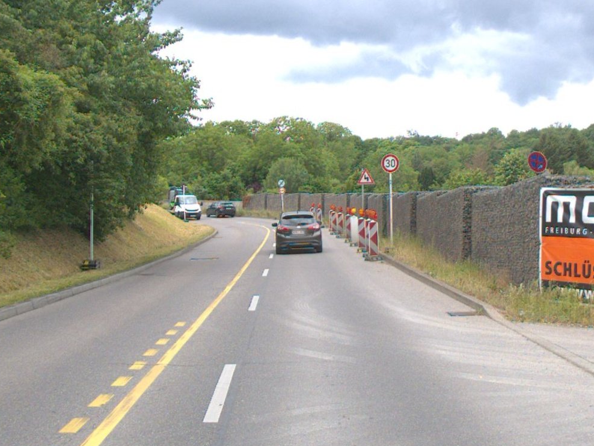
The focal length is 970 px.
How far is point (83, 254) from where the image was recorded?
2948cm

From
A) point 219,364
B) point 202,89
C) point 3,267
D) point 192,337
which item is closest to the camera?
point 219,364

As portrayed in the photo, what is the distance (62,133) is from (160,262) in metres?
9.56

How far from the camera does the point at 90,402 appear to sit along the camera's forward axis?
8.25m

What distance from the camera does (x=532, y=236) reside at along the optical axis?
53.6 ft

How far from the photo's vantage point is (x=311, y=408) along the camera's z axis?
8.02 metres

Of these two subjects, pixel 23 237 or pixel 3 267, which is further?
pixel 23 237

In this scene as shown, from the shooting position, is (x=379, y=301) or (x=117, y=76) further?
(x=117, y=76)

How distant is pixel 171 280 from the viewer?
24602 millimetres

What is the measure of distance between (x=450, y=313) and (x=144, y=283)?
10425 millimetres

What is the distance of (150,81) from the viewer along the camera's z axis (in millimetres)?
28303

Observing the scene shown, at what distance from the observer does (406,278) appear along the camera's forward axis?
23.1 m

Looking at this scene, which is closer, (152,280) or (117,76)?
(152,280)

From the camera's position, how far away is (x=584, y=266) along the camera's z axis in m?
15.0

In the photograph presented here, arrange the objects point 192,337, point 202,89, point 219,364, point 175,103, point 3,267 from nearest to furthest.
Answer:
point 219,364, point 192,337, point 3,267, point 175,103, point 202,89

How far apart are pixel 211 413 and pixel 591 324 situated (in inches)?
293

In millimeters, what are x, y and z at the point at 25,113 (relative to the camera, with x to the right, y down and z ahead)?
(-5669, -2186, 20359)

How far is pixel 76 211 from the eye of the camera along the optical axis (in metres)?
30.6

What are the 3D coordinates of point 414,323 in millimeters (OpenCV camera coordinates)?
(1706, 1388, 14075)

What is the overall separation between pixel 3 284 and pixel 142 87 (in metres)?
10.0

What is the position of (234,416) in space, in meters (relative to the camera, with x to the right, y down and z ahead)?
(-0.49, 1.45, 7.65)

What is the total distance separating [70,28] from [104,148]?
4976mm

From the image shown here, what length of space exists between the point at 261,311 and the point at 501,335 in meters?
4.82
